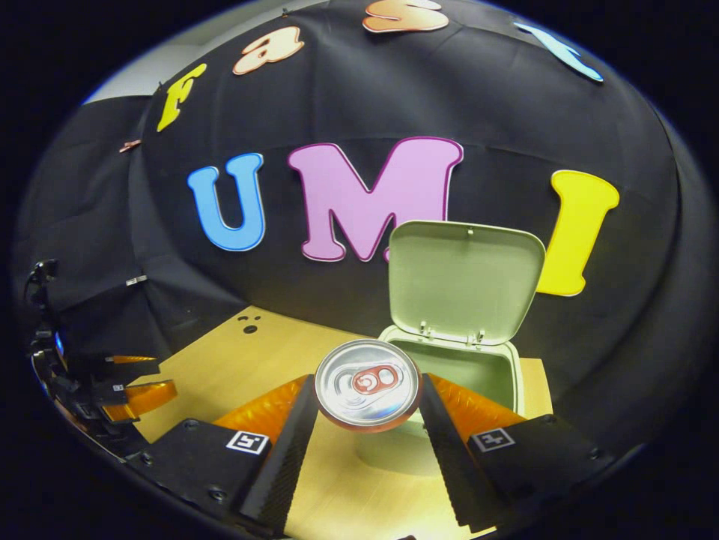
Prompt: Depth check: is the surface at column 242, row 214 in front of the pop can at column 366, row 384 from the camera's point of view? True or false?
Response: False.

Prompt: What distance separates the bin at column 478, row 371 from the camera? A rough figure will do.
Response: 13 inches.

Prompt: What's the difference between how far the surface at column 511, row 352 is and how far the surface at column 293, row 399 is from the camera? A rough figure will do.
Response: 6 inches.

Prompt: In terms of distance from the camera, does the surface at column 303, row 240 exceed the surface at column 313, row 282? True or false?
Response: False.

